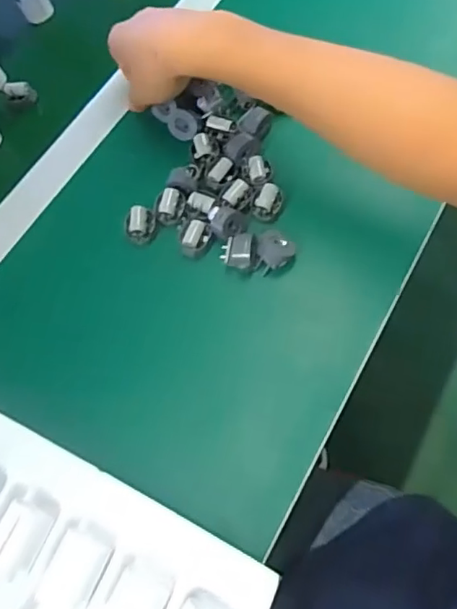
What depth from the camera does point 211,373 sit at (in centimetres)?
60.9

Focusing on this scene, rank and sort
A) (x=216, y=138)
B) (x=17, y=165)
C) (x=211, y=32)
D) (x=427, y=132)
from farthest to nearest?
(x=17, y=165) > (x=216, y=138) > (x=211, y=32) > (x=427, y=132)

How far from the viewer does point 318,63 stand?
1.171 feet

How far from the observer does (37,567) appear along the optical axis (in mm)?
390

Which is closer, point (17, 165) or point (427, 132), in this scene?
point (427, 132)

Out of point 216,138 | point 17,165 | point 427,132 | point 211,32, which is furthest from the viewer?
point 17,165

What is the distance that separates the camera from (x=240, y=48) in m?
0.37

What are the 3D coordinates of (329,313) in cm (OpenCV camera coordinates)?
(11.0, 0.6, 60.9)

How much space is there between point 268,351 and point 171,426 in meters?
0.12

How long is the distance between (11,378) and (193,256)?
20.0 centimetres

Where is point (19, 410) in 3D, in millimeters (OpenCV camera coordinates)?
(-181, 86, 534)

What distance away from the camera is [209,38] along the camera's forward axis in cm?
37.3

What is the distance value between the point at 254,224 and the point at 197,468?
27.8 cm

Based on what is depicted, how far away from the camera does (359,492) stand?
0.55 metres

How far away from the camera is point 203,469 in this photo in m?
0.61

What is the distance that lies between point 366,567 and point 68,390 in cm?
29.5

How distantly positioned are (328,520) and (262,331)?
0.19m

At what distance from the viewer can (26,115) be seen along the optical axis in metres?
0.56

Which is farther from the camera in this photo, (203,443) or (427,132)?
(203,443)

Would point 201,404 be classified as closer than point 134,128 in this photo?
No

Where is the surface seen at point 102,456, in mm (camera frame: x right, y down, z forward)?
(-118, 139, 588)

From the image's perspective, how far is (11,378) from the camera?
52.2 cm

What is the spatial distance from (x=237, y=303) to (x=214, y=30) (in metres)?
0.30
